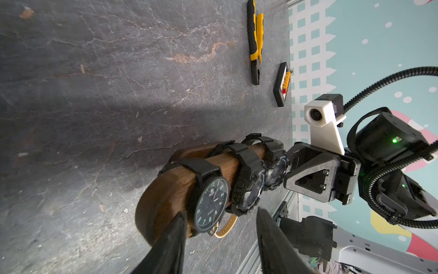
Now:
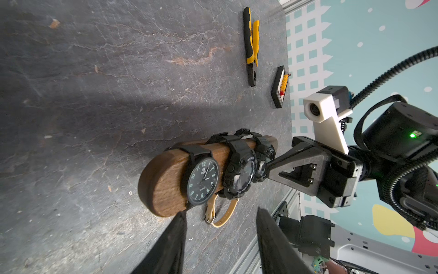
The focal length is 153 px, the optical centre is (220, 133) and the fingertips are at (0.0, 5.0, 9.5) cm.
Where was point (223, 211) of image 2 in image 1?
[225, 219]
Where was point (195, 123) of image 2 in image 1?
[197, 127]
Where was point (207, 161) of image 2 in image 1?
[217, 180]
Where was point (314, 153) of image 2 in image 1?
[326, 158]
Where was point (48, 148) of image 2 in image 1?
[24, 168]
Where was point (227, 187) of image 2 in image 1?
[236, 205]
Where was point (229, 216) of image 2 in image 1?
[232, 225]
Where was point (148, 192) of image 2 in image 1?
[148, 227]
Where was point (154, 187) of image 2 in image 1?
[156, 220]
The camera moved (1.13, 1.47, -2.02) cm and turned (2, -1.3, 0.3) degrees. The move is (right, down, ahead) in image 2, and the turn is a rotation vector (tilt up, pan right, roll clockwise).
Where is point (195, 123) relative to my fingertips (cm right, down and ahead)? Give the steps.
Match in image 1: (197, 127)
Lens distortion: small
Without the rotation = (197, 127) rotated by (-2, 1.3, -0.3) degrees = (201, 132)
Parallax in y = 132 - 123 = 9 px, too small to triangulate
Estimated depth ≈ 24.9 cm
Right of the camera = (x - centre x) · depth / focal length = (195 - 220) · 24.9 / 153 = -4.1 cm
Down from the camera = (y - centre y) · depth / focal length = (123 - 133) · 24.9 / 153 = -1.6 cm
From the fingertips = (right, down, depth) - fingertips = (-4.1, -1.6, 24.9) - (0.0, 5.0, 9.5) = (-4.1, -6.6, 15.4) cm
Is that point where the fingertips would close? no
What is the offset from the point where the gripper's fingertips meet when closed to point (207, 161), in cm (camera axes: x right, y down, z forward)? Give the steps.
Match in image 1: (217, 180)
Lens distortion: small
Without the rotation = (217, 180) rotated by (-2, 1.3, -0.3) degrees = (221, 186)
Parallax in y = 186 - 161 = 25 px
Pixels from centre = 186 - 133 = 53 px
Depth = (focal length · move down - pixels from centre · move ahead) / parallax = (153 · 1.47 - 53 · (-2.02)) / 25 = (224.91 - (-107.06)) / 25 = 331.97 / 25 = 13.3 cm
Right of the camera = (x - centre x) · depth / focal length = (207 - 220) · 13.3 / 153 = -1.1 cm
Down from the camera = (y - centre y) · depth / focal length = (161 - 133) · 13.3 / 153 = 2.4 cm
From the fingertips = (right, down, depth) - fingertips = (-1.1, 2.4, 13.3) - (0.0, 5.0, 9.5) = (-1.1, -2.6, 3.8) cm
Is that point where the fingertips would close? no
